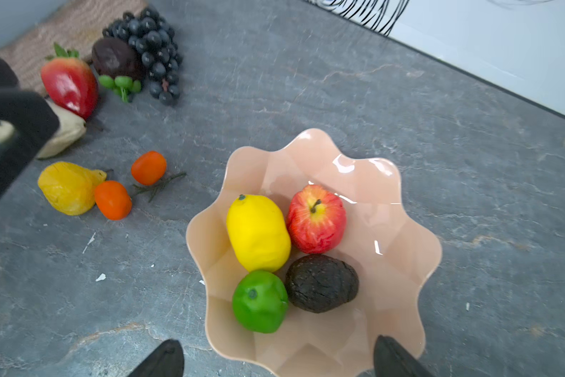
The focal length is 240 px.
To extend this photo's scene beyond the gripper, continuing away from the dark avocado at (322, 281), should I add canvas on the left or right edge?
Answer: left
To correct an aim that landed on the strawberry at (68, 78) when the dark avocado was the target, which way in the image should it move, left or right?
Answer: right
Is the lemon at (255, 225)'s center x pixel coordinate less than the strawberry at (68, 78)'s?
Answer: no
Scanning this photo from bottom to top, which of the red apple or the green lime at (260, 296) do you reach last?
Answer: the red apple
